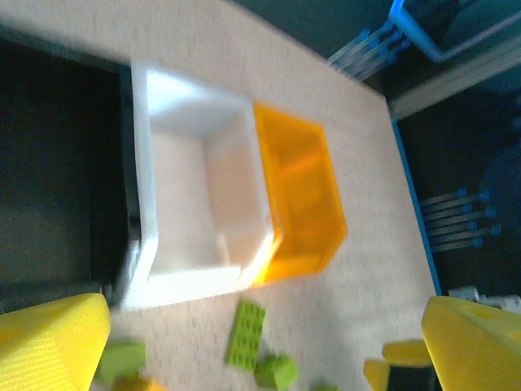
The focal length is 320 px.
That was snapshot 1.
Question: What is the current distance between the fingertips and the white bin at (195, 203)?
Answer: 9.9 inches.

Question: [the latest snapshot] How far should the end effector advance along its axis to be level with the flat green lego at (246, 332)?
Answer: 6.0 inches.

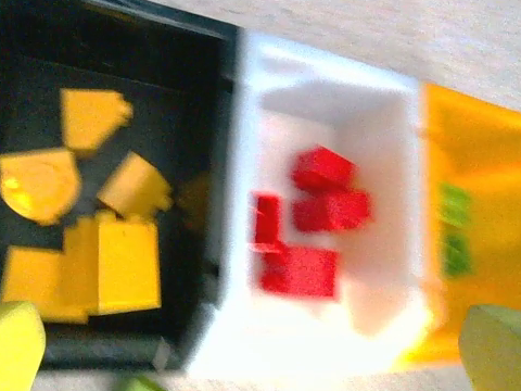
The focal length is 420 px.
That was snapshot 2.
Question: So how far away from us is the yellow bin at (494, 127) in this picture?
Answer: 11.8 inches.

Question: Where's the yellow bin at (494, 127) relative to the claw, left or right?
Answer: Right.

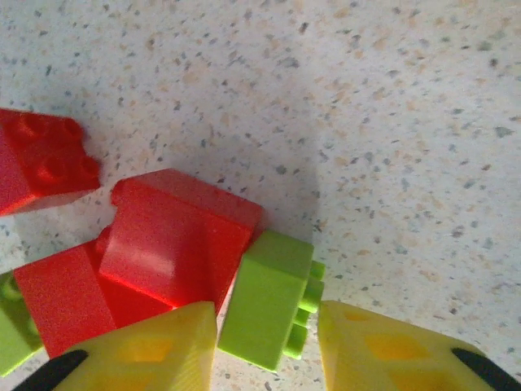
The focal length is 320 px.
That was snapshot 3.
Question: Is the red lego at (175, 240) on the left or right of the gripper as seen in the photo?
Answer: Left.

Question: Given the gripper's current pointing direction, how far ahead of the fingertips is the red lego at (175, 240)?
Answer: 0.3 inches.

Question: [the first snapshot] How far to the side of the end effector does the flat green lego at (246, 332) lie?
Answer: Left 0.7 inches.

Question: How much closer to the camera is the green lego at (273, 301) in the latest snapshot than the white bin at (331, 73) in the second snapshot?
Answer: 6.0 inches.

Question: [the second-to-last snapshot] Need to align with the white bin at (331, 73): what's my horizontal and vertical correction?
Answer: Right 1.8 inches; up 0.5 inches.

